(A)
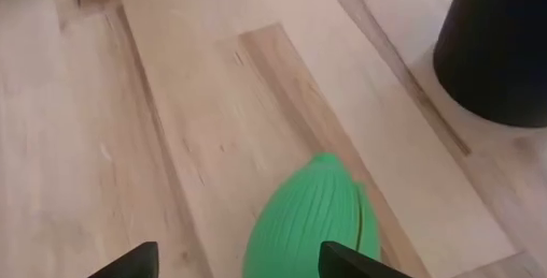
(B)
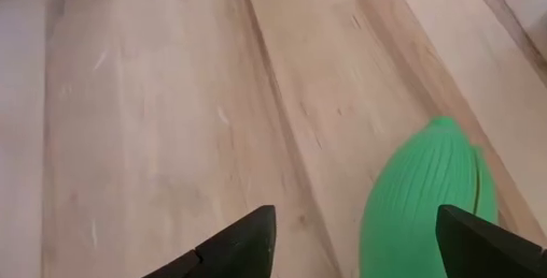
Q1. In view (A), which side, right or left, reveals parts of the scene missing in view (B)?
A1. Right

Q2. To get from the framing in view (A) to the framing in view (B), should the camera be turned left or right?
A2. Left

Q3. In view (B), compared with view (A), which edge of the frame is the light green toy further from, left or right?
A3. Left

